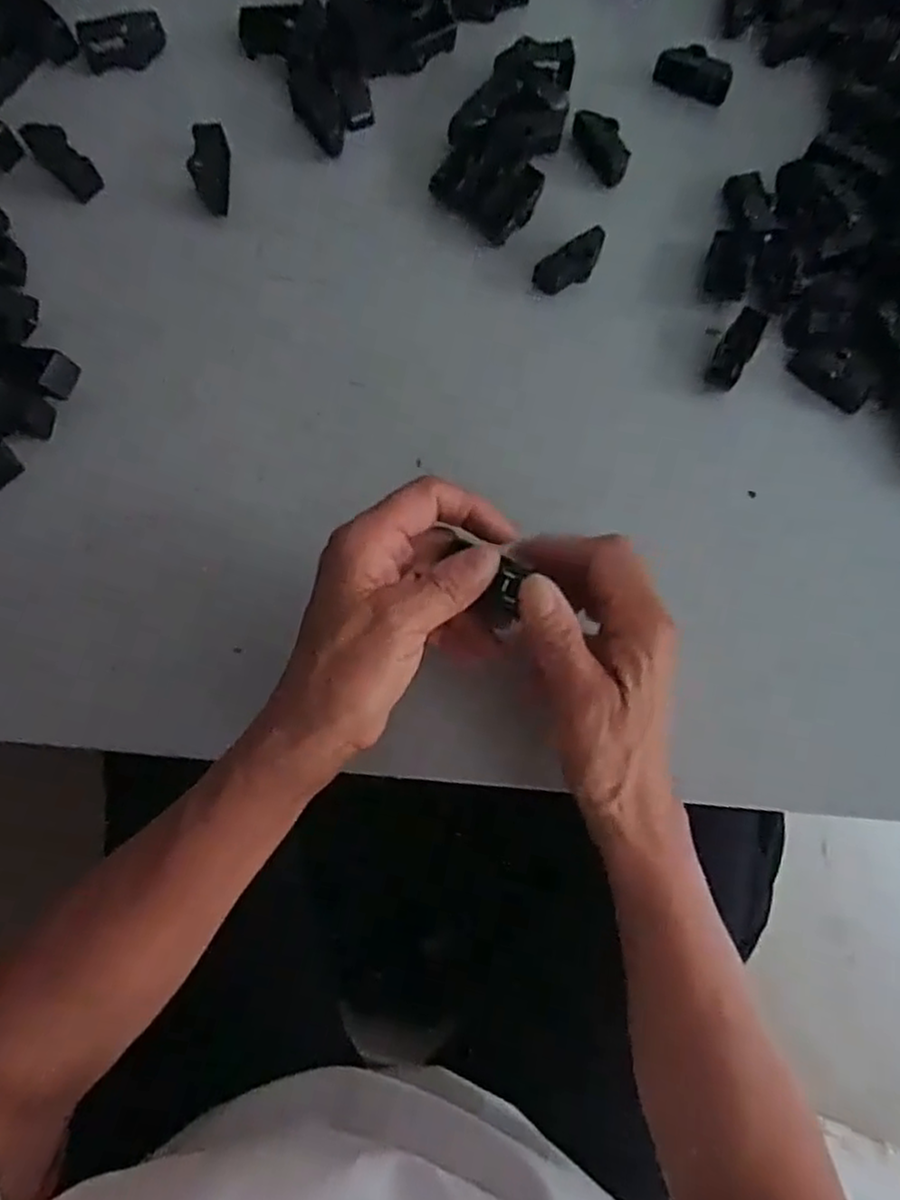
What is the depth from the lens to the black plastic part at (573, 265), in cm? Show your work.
Opposite edges: (532, 285), (605, 236)
Actual size across the view ≈ 5.1 cm
Apparent size = sqrt((605 - 532)^2 + (285 - 236)^2) = 88 px
Focal length ≈ 710 px
Depth = focal length * actual size / apparent size = 710 * 5.1 / 88 = 41.1 cm
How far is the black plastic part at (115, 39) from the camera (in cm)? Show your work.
Opposite edges: (78, 42), (166, 42)
Actual size across the view ≈ 5.4 cm
Apparent size = 166 - 78 = 88 px
Depth = focal length * actual size / apparent size = 710 * 5.4 / 88 = 43.6 cm
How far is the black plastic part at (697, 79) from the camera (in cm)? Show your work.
Opposite edges: (657, 57), (730, 86)
Actual size across the view ≈ 4.8 cm
Apparent size = sqrt((730 - 657)^2 + (86 - 57)^2) = 79 px
Depth = focal length * actual size / apparent size = 710 * 4.8 / 79 = 43.1 cm
